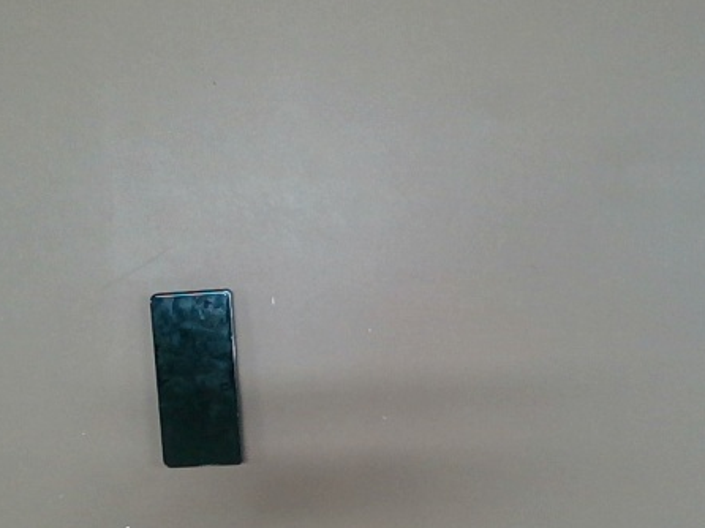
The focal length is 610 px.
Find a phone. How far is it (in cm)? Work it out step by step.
Position in the image: (193, 321)
Opposite edges: (190, 291), (203, 466)
Apparent span = √((203 - 190)² + (466 - 291)²) = 175 px
Physical span ≈ 15.7 cm
Distance = focal length × physical span / apparent span = 610 × 15.7 / 175 = 54.7 cm
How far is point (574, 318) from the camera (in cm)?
54.1
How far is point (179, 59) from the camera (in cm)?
51.8
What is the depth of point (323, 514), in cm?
56.4
